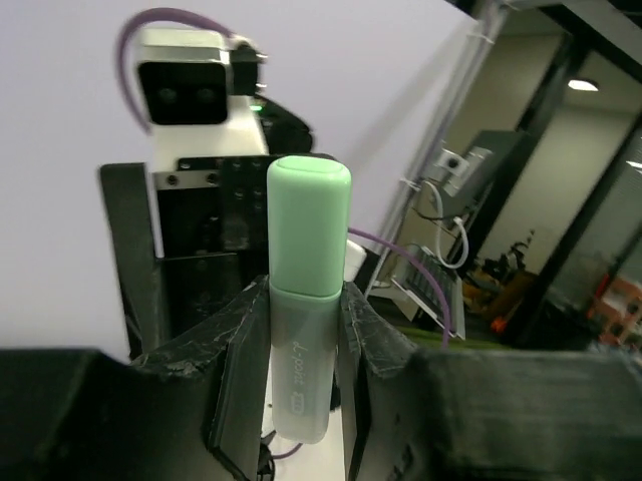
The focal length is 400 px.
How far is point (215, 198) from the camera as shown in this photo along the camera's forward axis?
0.208 metres

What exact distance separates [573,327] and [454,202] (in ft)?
12.039

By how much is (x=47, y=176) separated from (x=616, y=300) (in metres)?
4.603

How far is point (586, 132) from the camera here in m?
3.430

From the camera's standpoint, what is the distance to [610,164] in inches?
139.70

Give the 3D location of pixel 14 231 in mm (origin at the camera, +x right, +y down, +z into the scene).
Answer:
(-520, -21, 662)

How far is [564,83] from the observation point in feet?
10.399

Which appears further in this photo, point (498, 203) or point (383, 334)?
point (498, 203)

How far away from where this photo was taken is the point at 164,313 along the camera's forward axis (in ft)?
0.561

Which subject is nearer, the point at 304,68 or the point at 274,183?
the point at 274,183

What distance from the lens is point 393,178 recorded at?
82.5 centimetres

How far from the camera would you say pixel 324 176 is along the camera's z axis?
0.364 feet

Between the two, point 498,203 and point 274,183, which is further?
point 498,203

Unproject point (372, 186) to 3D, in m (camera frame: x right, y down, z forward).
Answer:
(0.107, -0.118, 0.818)

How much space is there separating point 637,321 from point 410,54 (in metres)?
4.163

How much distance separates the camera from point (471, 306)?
4213mm

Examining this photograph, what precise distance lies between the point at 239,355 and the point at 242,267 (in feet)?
0.394
